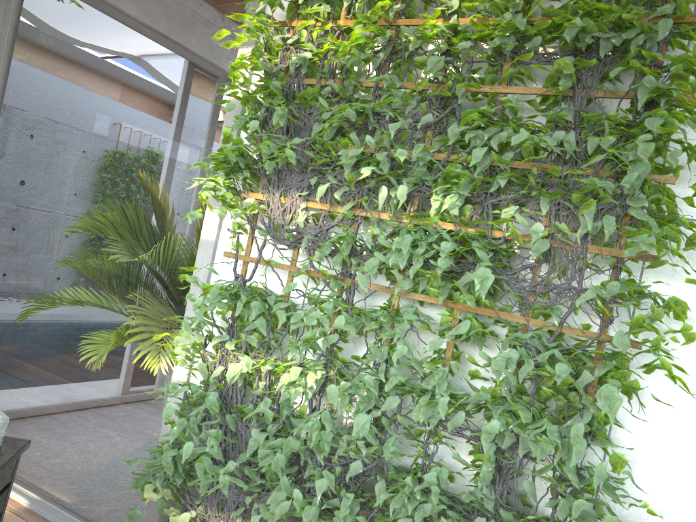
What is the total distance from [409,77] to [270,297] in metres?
0.88

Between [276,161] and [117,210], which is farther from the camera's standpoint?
[117,210]

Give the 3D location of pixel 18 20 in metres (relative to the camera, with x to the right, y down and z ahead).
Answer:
(-1.75, -1.28, 3.19)

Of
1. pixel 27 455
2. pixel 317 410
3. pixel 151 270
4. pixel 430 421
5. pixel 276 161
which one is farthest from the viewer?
pixel 27 455

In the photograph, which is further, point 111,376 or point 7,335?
point 7,335

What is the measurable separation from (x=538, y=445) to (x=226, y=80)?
1.82 metres

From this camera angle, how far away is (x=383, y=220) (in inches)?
77.6

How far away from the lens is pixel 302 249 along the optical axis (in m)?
2.03

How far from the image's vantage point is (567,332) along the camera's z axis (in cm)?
162

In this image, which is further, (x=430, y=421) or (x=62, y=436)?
(x=62, y=436)

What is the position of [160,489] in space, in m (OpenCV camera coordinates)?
(-0.66, 0.80, 2.12)

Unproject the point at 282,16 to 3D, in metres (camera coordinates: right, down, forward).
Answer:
(-0.24, -0.89, 2.19)

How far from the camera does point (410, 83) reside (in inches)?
75.2

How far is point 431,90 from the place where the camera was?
186 centimetres

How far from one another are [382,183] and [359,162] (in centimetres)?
10

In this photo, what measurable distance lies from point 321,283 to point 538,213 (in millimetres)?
848

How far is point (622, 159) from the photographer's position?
1511 millimetres

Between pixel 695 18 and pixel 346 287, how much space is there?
1.20 m

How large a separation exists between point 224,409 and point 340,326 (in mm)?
599

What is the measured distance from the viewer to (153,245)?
2.58 metres

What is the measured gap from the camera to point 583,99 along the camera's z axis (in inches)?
67.1

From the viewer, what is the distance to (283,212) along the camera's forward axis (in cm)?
209

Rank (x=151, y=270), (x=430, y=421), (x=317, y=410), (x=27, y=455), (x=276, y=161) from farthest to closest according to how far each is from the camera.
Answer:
1. (x=27, y=455)
2. (x=151, y=270)
3. (x=276, y=161)
4. (x=317, y=410)
5. (x=430, y=421)
